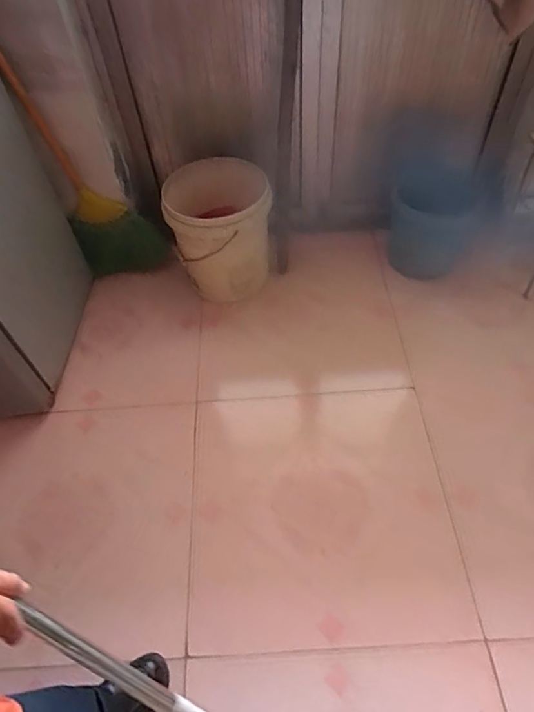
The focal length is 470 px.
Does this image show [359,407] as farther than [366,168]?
No

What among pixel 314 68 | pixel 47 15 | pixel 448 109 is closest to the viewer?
pixel 47 15

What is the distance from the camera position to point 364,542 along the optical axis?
1080 mm

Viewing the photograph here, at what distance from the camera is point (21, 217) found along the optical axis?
4.026ft

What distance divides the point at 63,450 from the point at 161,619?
19.40 inches

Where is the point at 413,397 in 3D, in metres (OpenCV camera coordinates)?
(0.391, 0.111, 1.266)

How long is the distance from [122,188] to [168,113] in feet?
0.843

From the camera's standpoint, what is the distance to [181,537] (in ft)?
3.675

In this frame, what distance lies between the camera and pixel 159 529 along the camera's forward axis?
3.715 feet

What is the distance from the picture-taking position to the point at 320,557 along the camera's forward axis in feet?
3.493

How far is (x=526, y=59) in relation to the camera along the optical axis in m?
1.248

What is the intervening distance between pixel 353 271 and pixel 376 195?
0.952 ft

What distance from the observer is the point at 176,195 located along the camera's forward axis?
4.755ft

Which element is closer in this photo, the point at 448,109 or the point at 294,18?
the point at 294,18

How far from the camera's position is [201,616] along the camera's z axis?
100.5 cm

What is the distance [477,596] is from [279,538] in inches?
16.99

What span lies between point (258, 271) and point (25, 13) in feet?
2.646

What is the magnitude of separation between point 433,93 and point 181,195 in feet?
2.572

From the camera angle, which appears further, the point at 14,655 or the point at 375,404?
the point at 375,404

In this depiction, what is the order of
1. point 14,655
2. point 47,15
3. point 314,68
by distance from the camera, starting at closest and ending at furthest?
point 14,655
point 47,15
point 314,68

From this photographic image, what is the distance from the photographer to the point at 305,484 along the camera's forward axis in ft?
3.826

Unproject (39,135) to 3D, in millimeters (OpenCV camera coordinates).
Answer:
(-594, -574, 1233)

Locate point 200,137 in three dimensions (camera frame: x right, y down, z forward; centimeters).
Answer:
(-19.4, -63.8, 137.8)
